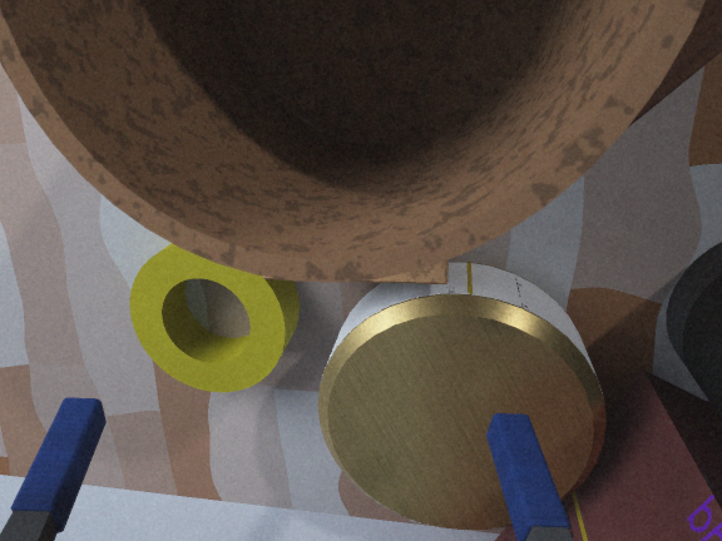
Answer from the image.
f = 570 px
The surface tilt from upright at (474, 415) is 90°.
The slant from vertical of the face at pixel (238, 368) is 90°.
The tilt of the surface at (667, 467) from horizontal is 90°.
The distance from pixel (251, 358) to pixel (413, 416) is 2.3 inches.
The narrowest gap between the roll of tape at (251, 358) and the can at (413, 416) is 0.6 inches.
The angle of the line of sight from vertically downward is 23°.
